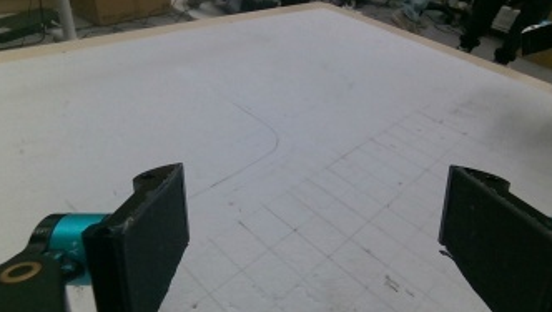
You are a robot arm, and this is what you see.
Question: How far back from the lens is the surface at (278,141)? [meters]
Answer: Around 0.265 meters

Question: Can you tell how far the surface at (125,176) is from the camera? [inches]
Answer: Around 8.5 inches

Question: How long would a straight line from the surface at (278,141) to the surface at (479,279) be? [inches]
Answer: Around 7.6 inches

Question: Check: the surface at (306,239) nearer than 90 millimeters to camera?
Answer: Nope

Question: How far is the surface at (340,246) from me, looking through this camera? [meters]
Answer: Around 0.194 meters

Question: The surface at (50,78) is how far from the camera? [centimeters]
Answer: Around 29.7 centimeters

